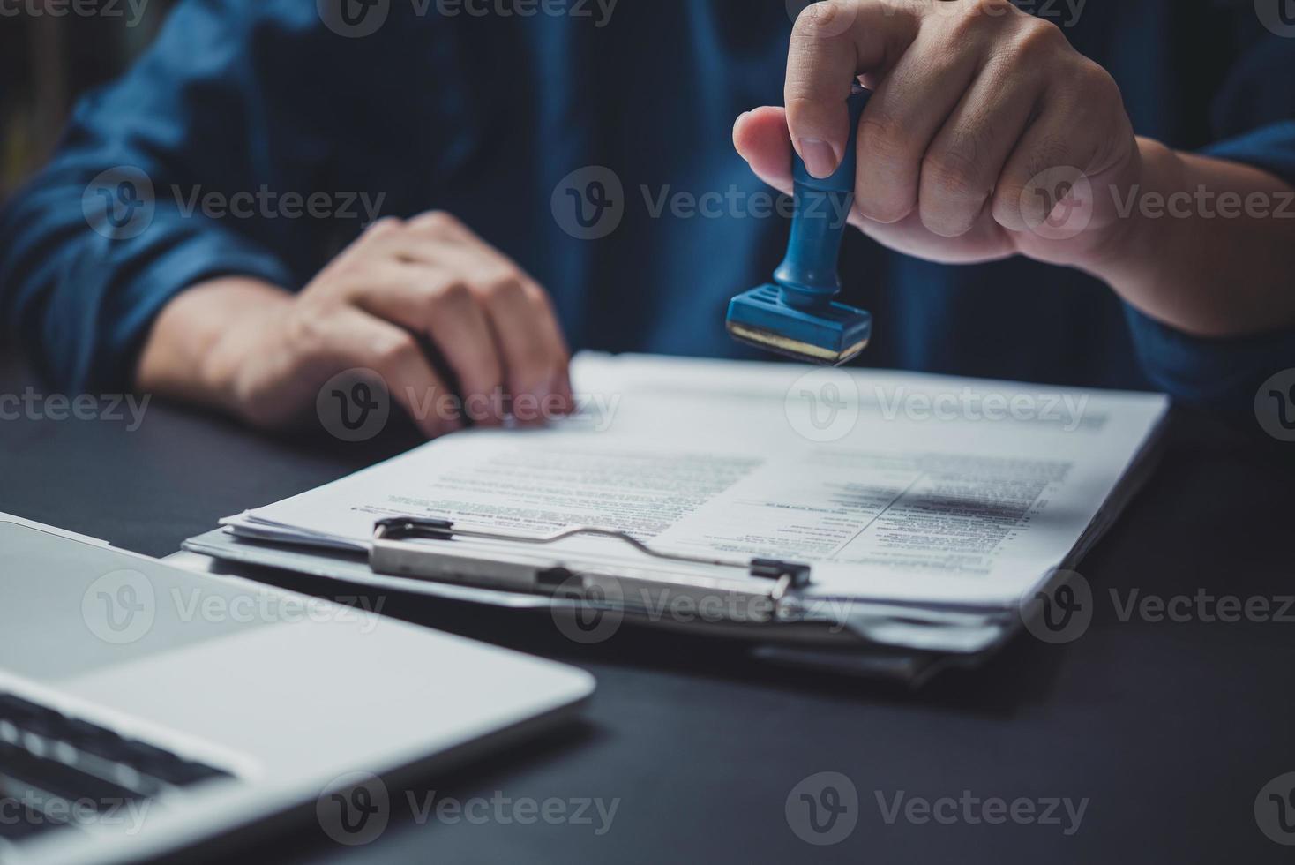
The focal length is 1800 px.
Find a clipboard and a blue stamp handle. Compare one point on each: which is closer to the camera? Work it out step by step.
Clipboard: pixel (642, 595), depth ≈ 43.6 cm
Blue stamp handle: pixel (819, 223), depth ≈ 53.4 cm
Depths: 43.6 < 53.4
Answer: clipboard
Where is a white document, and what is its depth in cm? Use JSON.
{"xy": [776, 478], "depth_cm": 53.7}
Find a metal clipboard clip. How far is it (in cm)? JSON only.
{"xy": [559, 575], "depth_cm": 44.3}
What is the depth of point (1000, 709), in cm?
41.5
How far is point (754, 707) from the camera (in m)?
0.413
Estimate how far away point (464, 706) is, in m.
0.391
